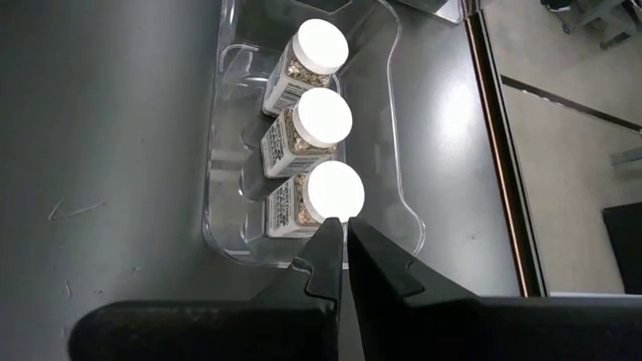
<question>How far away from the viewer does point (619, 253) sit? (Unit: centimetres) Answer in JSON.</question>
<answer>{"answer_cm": 204.4}</answer>
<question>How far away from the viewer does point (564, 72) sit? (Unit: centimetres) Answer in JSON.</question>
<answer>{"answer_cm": 252.3}</answer>
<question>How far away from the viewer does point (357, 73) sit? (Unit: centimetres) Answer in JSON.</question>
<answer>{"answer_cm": 38.0}</answer>
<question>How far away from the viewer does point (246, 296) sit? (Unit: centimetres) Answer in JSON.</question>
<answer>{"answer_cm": 29.2}</answer>
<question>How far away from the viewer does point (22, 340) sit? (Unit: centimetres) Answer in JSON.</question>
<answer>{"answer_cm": 22.3}</answer>
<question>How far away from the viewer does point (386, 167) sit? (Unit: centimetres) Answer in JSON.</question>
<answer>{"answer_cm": 31.6}</answer>
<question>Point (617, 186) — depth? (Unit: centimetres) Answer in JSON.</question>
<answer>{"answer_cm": 235.3}</answer>
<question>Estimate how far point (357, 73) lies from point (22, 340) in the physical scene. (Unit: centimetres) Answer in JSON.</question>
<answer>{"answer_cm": 37.4}</answer>
